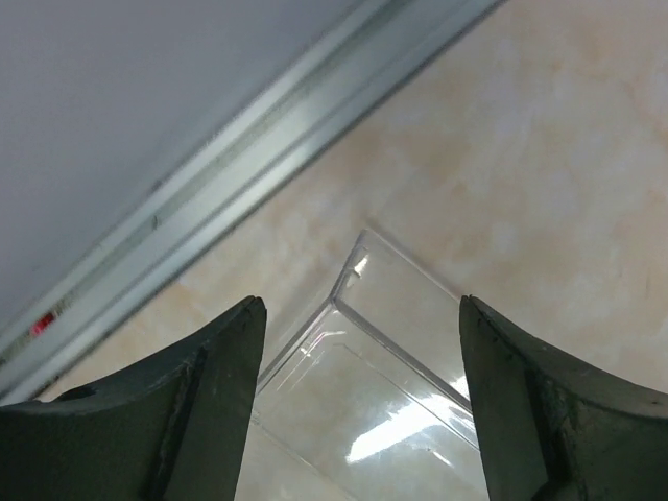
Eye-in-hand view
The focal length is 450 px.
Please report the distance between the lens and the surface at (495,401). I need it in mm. 107 mm
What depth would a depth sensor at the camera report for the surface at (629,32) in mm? 188 mm
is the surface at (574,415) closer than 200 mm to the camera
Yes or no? yes
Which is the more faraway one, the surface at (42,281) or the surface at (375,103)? the surface at (42,281)
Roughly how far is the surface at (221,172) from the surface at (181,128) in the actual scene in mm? 29 mm
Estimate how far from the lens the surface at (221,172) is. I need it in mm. 236 mm
